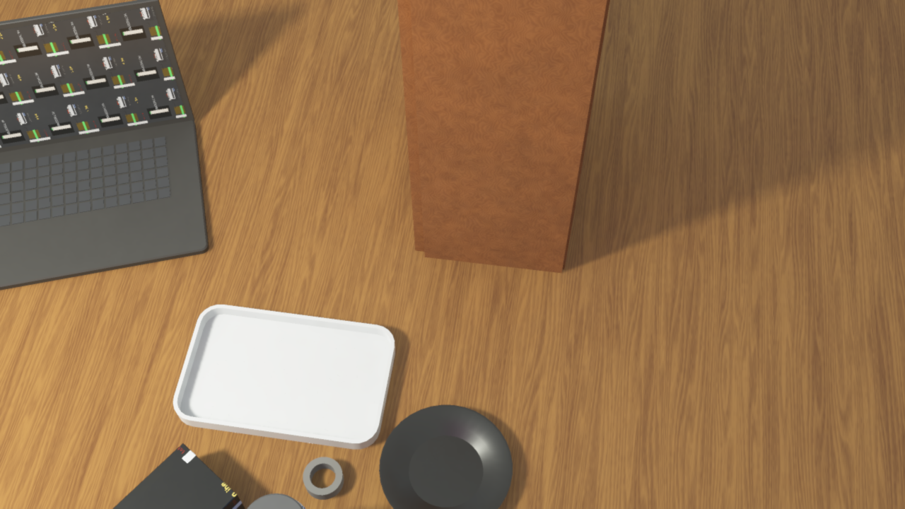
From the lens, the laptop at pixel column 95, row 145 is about 158 cm away.
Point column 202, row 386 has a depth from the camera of 138 cm.
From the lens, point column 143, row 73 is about 152 cm away.
